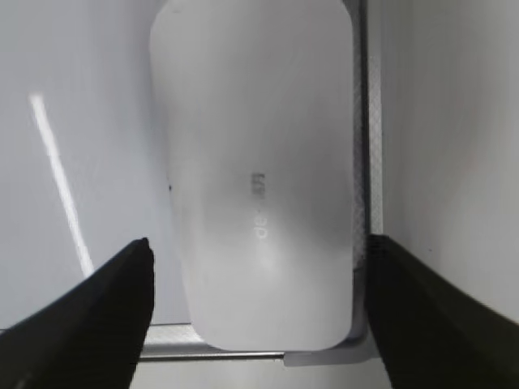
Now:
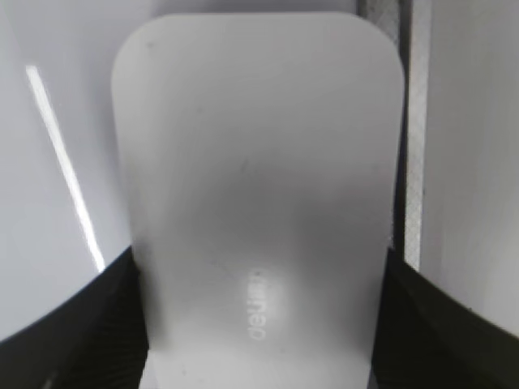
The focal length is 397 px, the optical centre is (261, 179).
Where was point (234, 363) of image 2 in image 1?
[234, 266]
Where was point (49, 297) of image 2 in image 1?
[76, 240]
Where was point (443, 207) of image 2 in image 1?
[402, 160]
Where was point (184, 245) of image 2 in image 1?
[199, 163]
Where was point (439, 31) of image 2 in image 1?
[392, 17]
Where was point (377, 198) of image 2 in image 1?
[343, 127]
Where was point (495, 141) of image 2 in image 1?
[440, 104]
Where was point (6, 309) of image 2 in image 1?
[36, 253]
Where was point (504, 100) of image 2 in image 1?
[444, 71]
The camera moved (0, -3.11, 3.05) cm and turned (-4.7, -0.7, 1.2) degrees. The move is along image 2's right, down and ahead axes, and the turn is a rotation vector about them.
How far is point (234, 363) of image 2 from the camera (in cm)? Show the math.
Match in image 1: (234, 266)
Lens distortion: small
Without the rotation = (234, 266) rotated by (4.7, 0.7, -1.2) degrees = (241, 233)
Shift in y = 233 - 363 = -130 px
Pixels from centre = 233 - 179 = 54 px
Depth = (focal length * move down - pixels from centre * move ahead) / shift = (397 * (-3.11) - 54 * 3.05) / (-130) = (-1234.67 - 164.7) / (-130) = -1399.37 / (-130) = 10.8 cm
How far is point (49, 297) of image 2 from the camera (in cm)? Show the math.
Match in image 1: (76, 240)
Lens distortion: small
Without the rotation = (76, 240) rotated by (4.7, 0.7, -1.2) degrees = (85, 211)
Shift in y = 211 - 297 = -86 px
Pixels from centre = 211 - 179 = 32 px
Depth = (focal length * move down - pixels from centre * move ahead) / shift = (397 * (-3.11) - 32 * 3.05) / (-86) = (-1234.67 - 97.6) / (-86) = -1332.27 / (-86) = 15.5 cm
